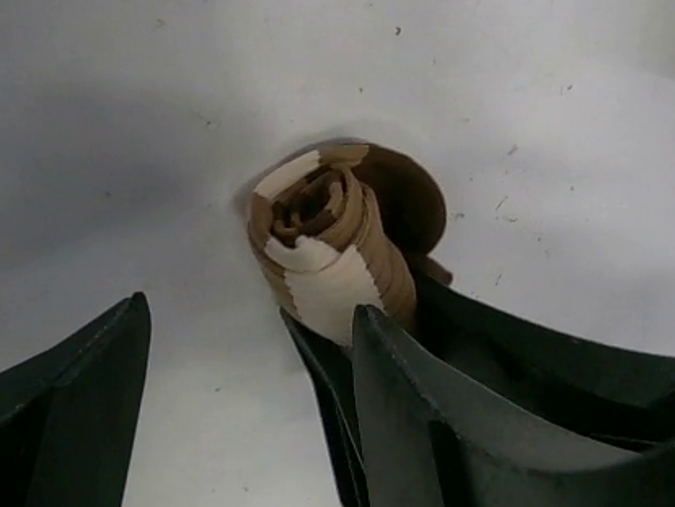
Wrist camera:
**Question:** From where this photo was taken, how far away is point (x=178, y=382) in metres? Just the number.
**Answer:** 0.226

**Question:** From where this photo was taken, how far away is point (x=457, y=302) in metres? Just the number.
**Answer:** 0.209

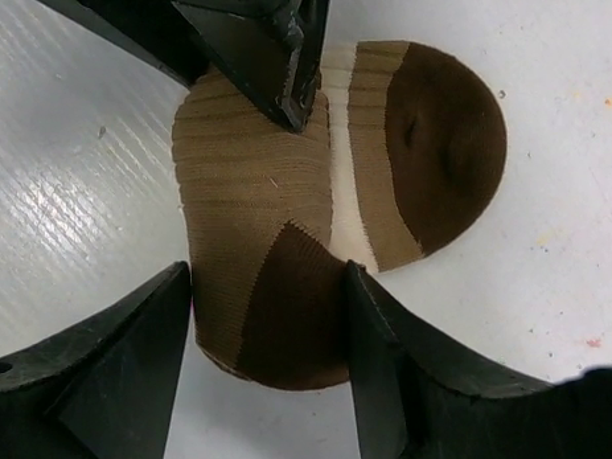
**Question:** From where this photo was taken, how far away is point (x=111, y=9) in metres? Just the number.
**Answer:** 0.111

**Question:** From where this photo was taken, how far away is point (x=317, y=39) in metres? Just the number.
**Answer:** 0.141

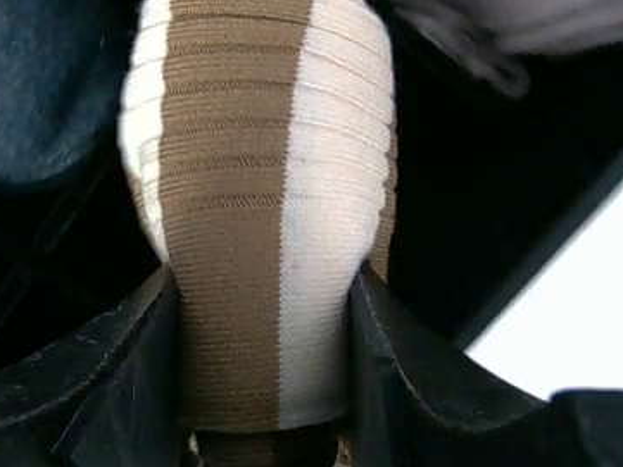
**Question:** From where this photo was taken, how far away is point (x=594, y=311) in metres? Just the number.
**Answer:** 0.232

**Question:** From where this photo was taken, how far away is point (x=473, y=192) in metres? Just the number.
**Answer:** 0.155

